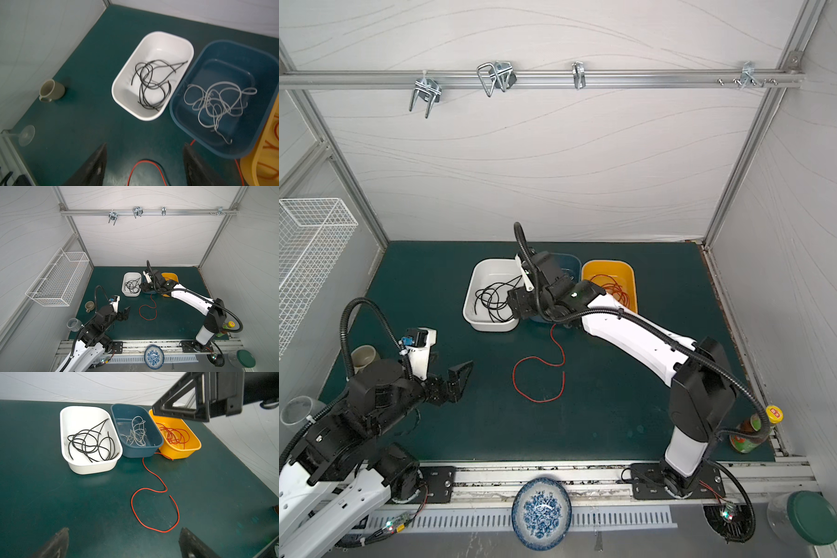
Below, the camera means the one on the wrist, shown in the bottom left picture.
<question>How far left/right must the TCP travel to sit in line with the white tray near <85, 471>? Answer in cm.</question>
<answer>left 10.1 centimeters</answer>
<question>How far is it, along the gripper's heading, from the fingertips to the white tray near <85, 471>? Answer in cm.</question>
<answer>roughly 22.5 centimeters</answer>
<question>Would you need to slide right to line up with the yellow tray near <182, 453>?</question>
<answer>yes</answer>
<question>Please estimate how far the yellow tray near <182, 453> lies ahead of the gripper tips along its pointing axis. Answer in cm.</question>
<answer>roughly 33.9 centimeters</answer>
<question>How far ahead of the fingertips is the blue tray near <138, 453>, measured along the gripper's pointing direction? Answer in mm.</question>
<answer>roughly 308 millimeters</answer>
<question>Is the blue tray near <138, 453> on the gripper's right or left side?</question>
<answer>right</answer>
